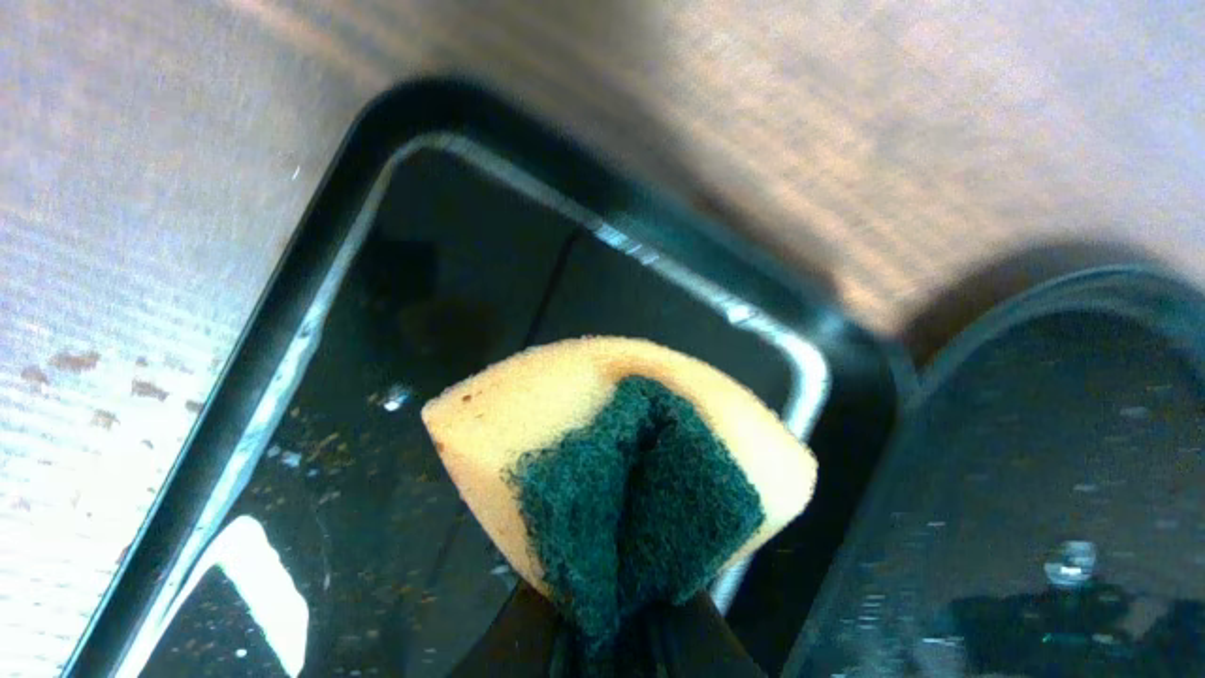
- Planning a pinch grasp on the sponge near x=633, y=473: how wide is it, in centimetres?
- 3.7 centimetres.
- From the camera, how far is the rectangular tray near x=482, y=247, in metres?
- 0.189 metres.
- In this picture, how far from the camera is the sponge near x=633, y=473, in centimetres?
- 7.7 centimetres.
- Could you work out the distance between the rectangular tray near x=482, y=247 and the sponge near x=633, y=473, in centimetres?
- 12.8 centimetres.
